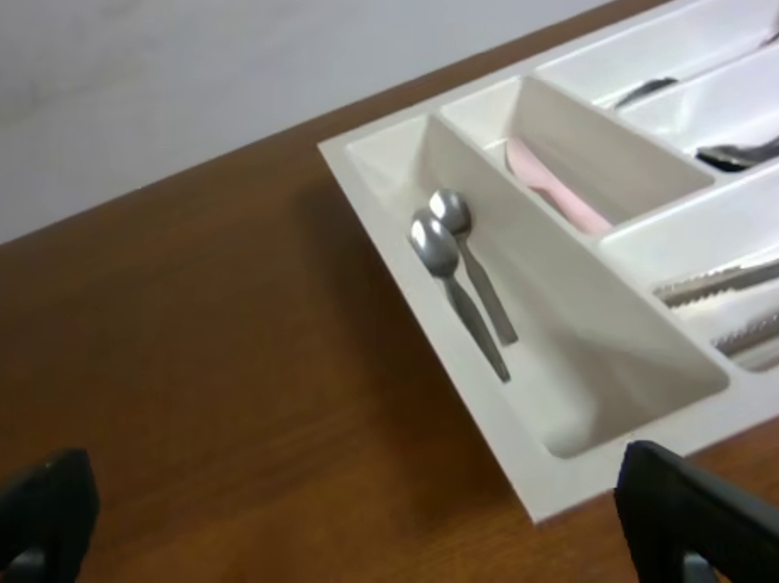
**Question:** is the metal utensil at <448, 203> more right than the gripper fingers
**Answer:** yes

**Question:** How far should I advance the hand so its fingertips are level with the metal utensil at <448, 203>, in inches? Reply in plain English.
**Answer:** 12.0 in or so.

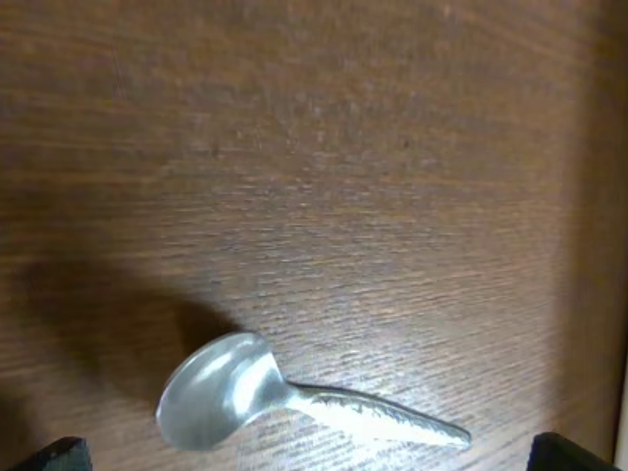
**Question:** is the small spoon at <226, 385> more right than the gripper fingers
**Answer:** no

**Question:** How far should I advance the hand so its fingertips are level with the small spoon at <226, 385>, in inches? Reply in plain English.
**Answer:** 0.9 in or so.

